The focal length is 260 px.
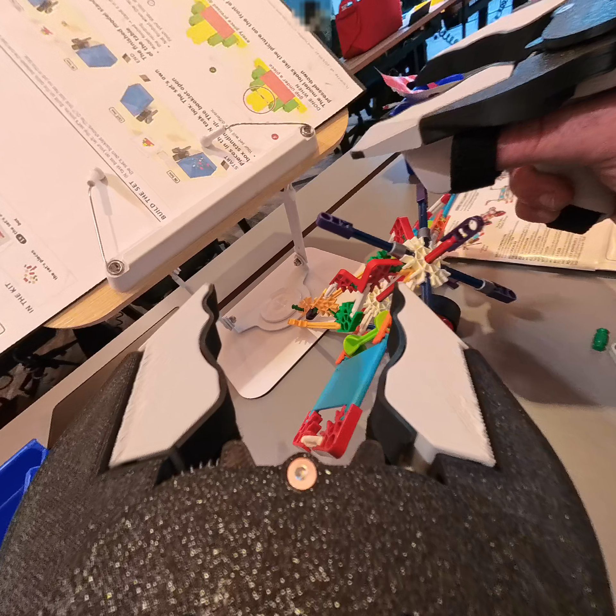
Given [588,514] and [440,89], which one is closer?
[588,514]

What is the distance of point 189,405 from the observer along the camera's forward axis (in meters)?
0.069

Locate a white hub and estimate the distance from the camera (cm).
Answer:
(421, 263), 15.4 cm

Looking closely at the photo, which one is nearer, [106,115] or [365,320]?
[365,320]

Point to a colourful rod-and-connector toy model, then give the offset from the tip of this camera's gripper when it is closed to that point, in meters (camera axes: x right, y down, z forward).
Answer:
(373, 300), offset (0.044, 0.010, 0.022)

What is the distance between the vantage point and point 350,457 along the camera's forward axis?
0.687 ft

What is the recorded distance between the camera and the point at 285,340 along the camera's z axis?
31.6 cm

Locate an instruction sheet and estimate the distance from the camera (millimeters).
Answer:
(150, 116), 226 millimeters

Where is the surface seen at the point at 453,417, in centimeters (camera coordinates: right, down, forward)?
(3.7, 2.8, 6.6)

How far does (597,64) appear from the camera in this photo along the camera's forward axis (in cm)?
9.7

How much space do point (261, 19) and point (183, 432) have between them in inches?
14.47

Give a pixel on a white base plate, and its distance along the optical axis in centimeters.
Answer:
[266, 360], 30.7 centimeters

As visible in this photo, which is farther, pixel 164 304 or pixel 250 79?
pixel 164 304

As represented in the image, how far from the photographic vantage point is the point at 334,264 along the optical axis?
374mm

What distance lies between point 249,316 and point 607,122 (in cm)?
34.9

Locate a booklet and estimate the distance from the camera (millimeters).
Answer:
(533, 246), 255 millimeters

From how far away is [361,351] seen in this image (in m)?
0.167

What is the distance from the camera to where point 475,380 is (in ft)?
0.248

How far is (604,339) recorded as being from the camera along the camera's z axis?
18.6cm

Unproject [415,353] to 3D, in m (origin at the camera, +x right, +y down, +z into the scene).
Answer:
(0.036, 0.015, 0.085)

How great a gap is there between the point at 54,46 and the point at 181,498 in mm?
371

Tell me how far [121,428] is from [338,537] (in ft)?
0.181
